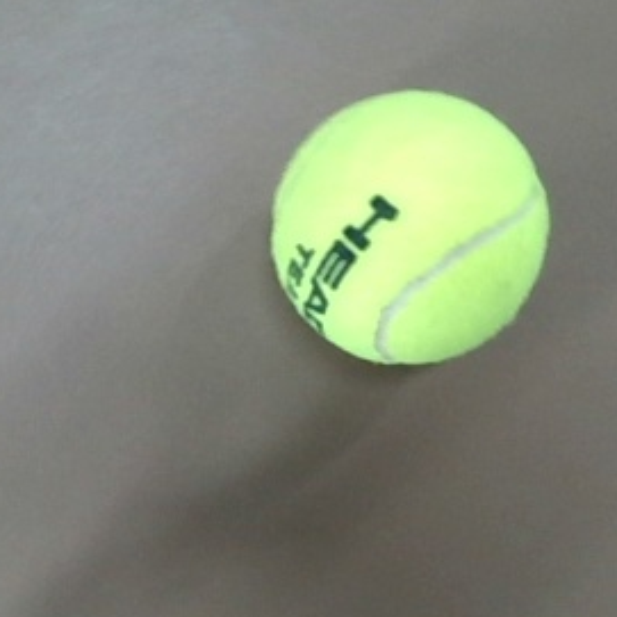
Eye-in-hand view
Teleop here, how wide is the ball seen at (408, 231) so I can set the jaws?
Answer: around 6.4cm
